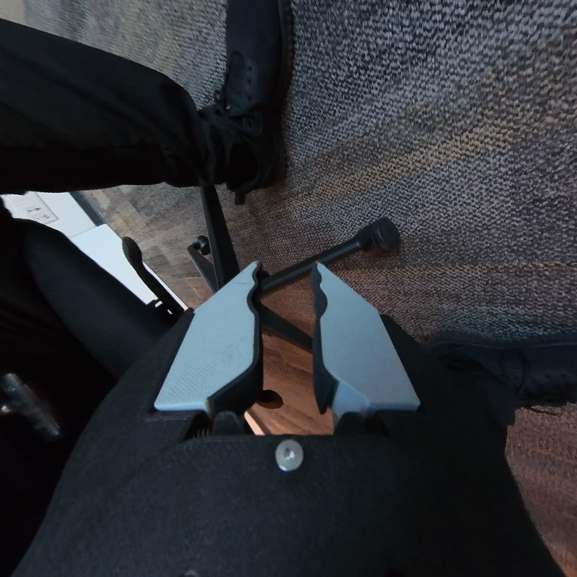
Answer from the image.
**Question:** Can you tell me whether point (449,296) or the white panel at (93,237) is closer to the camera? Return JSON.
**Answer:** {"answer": "point (449,296)"}

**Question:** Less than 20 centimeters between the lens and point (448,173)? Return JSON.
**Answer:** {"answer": false}

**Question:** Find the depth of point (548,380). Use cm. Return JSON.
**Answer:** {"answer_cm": 34.5}

